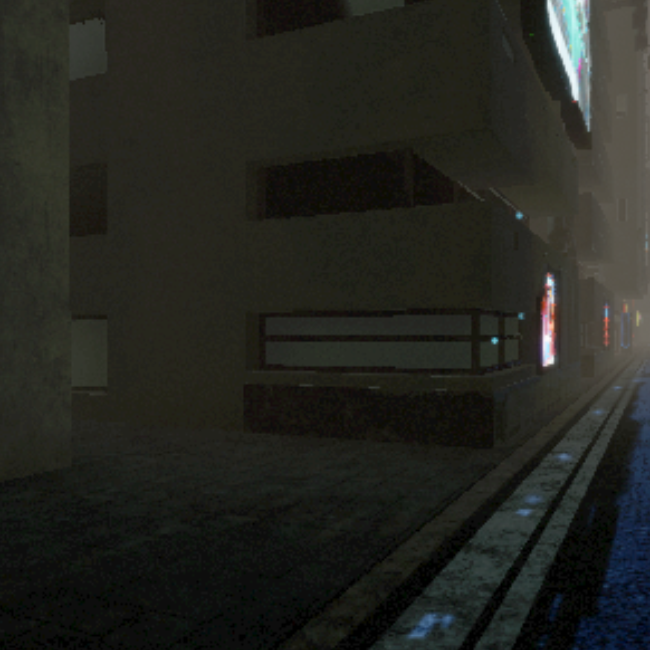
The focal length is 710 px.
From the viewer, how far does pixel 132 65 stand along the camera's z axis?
12895 mm

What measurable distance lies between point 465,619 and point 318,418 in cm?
702

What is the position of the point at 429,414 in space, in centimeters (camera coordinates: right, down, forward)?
(149, 131, 1051)

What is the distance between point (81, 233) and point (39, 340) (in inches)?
253

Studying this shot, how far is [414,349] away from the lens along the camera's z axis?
11.2 metres

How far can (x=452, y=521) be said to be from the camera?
6.42 meters

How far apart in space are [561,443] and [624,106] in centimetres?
3698

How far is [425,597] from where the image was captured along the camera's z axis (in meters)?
4.70

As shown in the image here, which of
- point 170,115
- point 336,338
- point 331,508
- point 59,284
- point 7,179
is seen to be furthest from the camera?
point 170,115

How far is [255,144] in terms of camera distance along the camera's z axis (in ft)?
38.8

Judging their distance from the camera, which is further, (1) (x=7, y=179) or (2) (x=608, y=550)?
(1) (x=7, y=179)

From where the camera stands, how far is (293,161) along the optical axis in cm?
1199

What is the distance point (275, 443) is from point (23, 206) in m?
4.87

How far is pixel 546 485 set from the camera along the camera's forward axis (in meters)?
8.02

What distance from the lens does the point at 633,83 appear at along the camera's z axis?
139 feet

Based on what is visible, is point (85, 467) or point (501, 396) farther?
point (501, 396)

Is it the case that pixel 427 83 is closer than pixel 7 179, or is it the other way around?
pixel 7 179

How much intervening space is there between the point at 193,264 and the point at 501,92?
5679mm

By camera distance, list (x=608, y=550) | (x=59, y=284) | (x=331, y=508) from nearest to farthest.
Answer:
1. (x=608, y=550)
2. (x=331, y=508)
3. (x=59, y=284)

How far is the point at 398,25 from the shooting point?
1081 centimetres

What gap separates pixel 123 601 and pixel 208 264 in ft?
27.4

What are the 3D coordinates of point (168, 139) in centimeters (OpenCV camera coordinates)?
(-280, -328, 1256)

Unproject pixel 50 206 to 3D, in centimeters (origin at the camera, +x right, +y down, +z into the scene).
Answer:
(-334, -143, 848)
